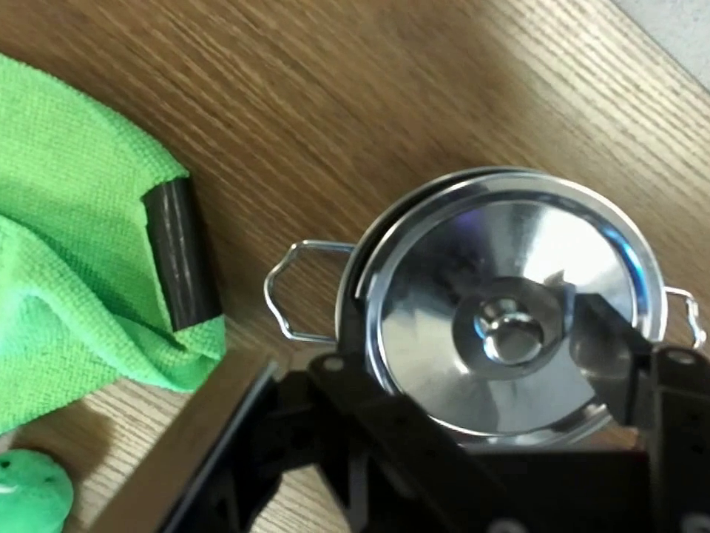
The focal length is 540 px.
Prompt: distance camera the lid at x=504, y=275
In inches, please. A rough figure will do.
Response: Around 7 inches

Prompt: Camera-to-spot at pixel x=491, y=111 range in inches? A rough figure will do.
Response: Around 7 inches

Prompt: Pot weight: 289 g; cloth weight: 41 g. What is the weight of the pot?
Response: 289 g

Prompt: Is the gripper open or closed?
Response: The gripper is open.

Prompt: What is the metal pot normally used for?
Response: It is normally used for cooking food.

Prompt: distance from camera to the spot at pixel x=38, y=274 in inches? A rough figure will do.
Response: Around 7 inches

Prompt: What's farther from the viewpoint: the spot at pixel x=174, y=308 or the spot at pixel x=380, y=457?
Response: The spot at pixel x=174, y=308

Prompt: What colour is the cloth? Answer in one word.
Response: Green

